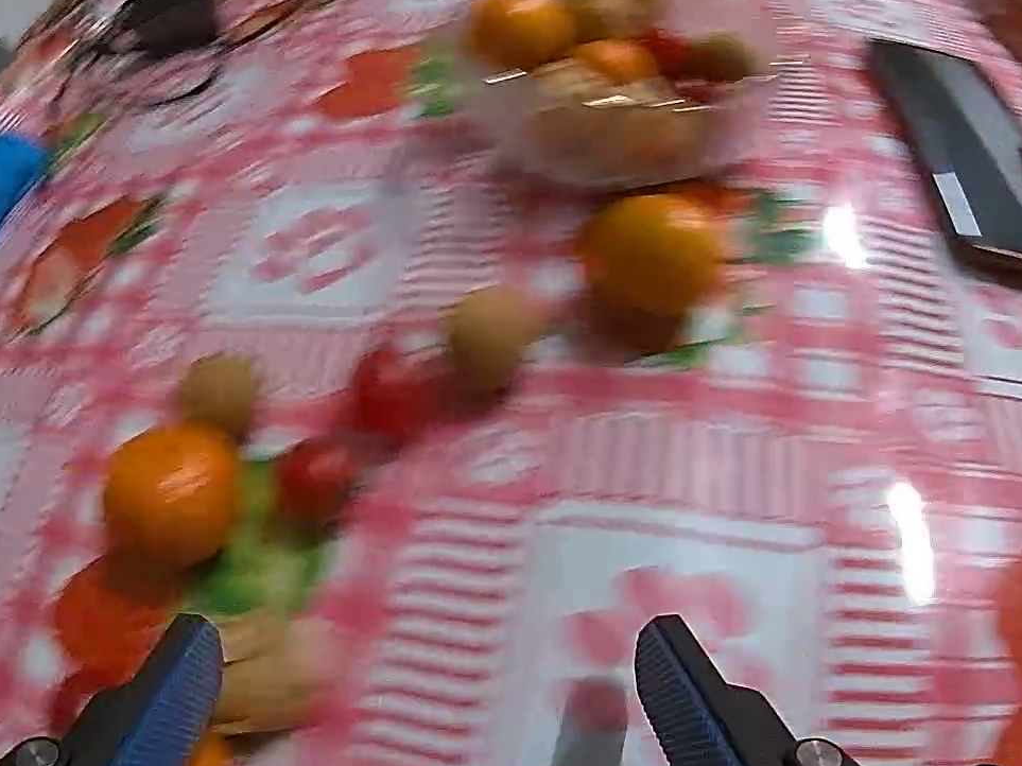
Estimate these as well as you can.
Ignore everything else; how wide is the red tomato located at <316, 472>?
My estimate is 0.8 inches.
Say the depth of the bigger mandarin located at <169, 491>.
Close to 5.9 inches.
